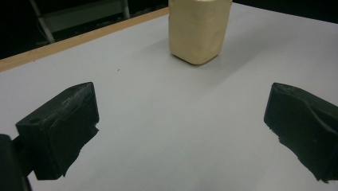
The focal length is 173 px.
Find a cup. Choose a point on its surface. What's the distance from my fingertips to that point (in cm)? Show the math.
Where the fingertips would meet: at (184, 105), depth ≈ 11.2 cm
Cup: at (199, 30), depth ≈ 26.0 cm
Ahead = object depth − fingertip depth = 26.0 − 11.2 = 14.8 cm
Right of the fingertips ≈ 3.7 cm
Down from the fingertips ≈ -10.4 cm
Straight-line distance = √(ahead² + right² + down²) = √(14.8² + 3.7² + (-10.4)²) = 18.5 cm
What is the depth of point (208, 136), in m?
0.203
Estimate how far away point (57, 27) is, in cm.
132.3
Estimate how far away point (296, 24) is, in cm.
43.6
